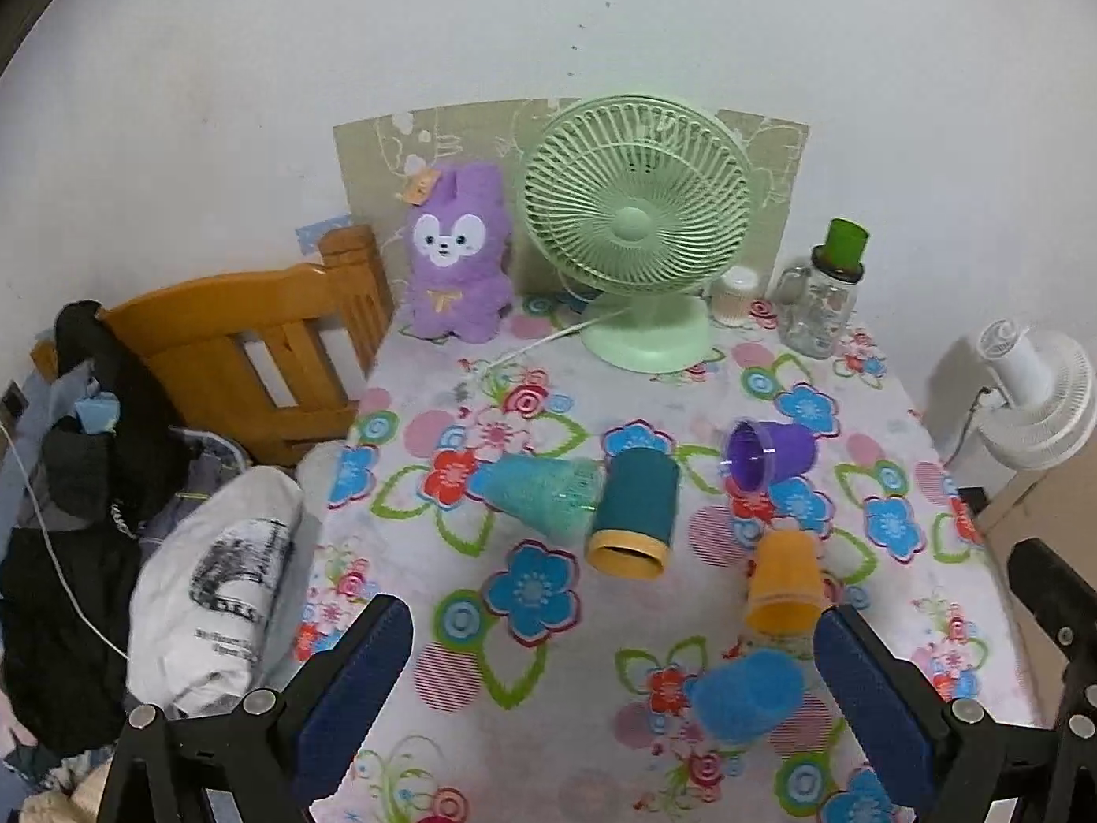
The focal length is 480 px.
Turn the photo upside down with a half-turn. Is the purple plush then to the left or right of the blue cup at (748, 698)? Right
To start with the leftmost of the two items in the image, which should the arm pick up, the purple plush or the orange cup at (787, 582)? The purple plush
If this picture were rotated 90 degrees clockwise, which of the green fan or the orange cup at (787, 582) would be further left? The orange cup
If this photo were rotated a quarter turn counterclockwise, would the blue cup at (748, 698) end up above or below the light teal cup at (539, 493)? Above
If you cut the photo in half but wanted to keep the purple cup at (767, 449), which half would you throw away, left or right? Left
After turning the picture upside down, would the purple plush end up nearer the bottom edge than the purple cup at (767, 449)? Yes
